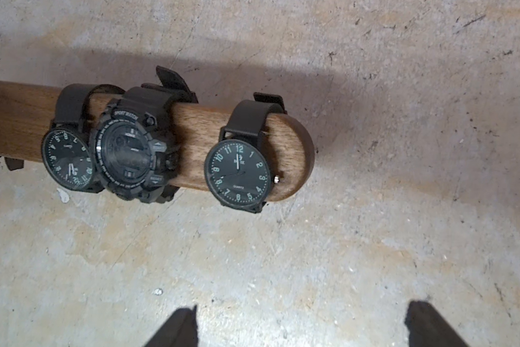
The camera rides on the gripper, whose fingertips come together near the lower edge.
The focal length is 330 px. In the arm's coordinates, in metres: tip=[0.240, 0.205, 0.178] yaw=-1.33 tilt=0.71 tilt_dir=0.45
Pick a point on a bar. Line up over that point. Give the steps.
Bar: pixel (24, 119)
Spot straight below the gripper: (340, 266)
Error right in the picture ~ -0.203 m
Error up in the picture ~ 0.093 m
Picture right, in the arm's axes = (cos(yaw), sin(yaw)) = (cos(-1.33), sin(-1.33)) = (0.238, -0.971)
Picture up, in the arm's axes = (-sin(yaw), cos(yaw)) = (0.971, 0.238)
Move = error right * picture right + error up * picture up = -0.203 * (0.238, -0.971) + 0.093 * (0.971, 0.238) = (0.042, 0.219) m
New position = tip + move = (0.240, 0.205) + (0.042, 0.219) = (0.282, 0.424) m
Length of the move = sqrt(0.042**2 + 0.219**2) = 0.223 m
Lined up before moving (within 0.02 m)? 0.223 >= 0.02, so no
